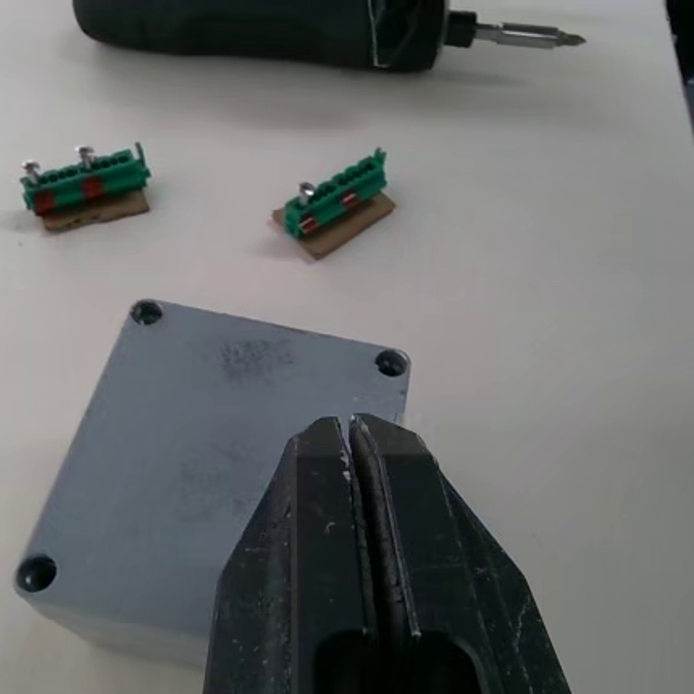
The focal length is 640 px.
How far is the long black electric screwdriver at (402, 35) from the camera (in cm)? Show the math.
Physical size ≈ 22.3 cm
Opposite edges: (91, 35), (580, 35)
Size in the image = 580 − 91 = 489 px
Distance from the camera = focal length × physical size / size in the image = 640 × 22.3 / 489 = 29.2 cm
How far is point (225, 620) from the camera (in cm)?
6.1
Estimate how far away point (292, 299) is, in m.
0.221
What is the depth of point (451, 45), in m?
0.299
